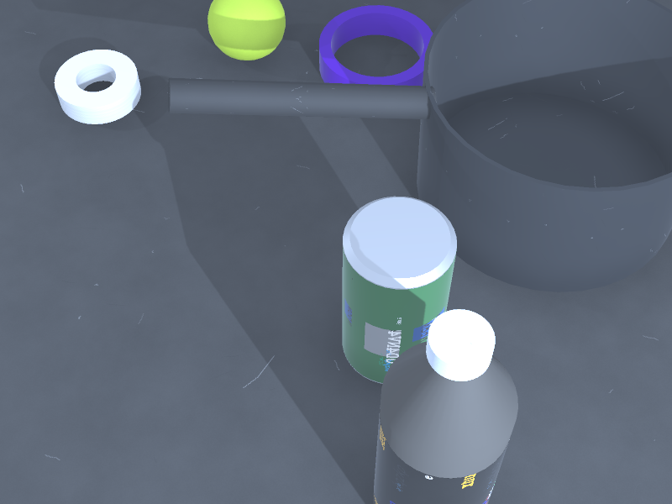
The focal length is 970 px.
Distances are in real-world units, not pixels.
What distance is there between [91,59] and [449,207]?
1.081 feet

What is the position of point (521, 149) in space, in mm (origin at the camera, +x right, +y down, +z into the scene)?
(144, -79, 749)

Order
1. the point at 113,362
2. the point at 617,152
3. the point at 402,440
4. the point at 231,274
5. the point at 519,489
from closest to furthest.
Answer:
the point at 402,440 < the point at 519,489 < the point at 113,362 < the point at 231,274 < the point at 617,152

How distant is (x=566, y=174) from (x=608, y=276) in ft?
0.33

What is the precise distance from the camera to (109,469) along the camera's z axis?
60.1cm

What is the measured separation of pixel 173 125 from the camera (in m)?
0.77

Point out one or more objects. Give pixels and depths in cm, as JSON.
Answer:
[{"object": "bottle", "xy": [444, 417], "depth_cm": 44.9}]

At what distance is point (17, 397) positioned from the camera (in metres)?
0.63

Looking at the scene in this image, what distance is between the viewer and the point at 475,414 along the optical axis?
45.0cm

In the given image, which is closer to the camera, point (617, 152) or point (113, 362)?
point (113, 362)

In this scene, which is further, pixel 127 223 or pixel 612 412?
pixel 127 223

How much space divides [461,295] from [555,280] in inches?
2.57

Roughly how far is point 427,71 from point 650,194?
16.5cm

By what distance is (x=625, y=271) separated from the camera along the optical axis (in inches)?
26.57

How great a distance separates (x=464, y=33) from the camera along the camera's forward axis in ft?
2.31

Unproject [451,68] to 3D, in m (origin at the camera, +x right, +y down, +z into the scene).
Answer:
(0.086, -0.137, 0.721)

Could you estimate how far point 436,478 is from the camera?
1.566ft

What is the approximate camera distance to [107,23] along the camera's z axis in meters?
0.84
